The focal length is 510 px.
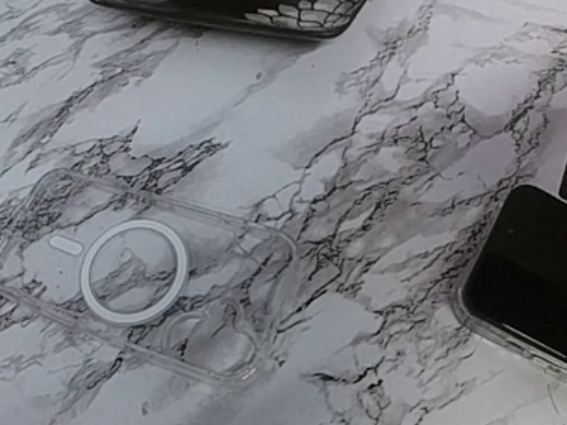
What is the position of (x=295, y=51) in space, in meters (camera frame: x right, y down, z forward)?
(0.006, -0.103, 0.315)

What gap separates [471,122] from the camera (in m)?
0.279

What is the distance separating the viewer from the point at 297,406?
200 millimetres

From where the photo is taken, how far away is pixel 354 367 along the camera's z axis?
0.208 m

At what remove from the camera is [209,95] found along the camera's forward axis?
0.297 meters

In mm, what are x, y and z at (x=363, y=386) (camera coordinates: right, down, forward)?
(33, 73, 203)

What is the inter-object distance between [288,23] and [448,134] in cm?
12.4

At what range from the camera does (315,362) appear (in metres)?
0.210

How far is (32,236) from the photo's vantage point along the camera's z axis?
25.0cm

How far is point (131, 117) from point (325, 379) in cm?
18.6

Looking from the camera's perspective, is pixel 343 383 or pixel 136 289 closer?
pixel 343 383

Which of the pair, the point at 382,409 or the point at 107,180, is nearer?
the point at 382,409

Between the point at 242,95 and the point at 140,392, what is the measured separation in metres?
0.175

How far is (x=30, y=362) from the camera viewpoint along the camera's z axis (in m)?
0.214

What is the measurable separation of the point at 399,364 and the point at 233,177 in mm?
125

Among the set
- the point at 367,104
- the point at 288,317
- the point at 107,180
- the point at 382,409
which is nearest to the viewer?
the point at 382,409

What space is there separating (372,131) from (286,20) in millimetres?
100

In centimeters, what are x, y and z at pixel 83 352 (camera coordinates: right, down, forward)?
(-9.3, 6.2, 21.6)

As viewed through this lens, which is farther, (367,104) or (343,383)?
(367,104)

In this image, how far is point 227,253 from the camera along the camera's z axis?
0.787ft

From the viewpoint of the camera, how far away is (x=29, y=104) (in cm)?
30.4

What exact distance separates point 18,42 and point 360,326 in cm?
32.4

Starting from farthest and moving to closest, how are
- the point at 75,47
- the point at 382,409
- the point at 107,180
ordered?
the point at 75,47 → the point at 107,180 → the point at 382,409
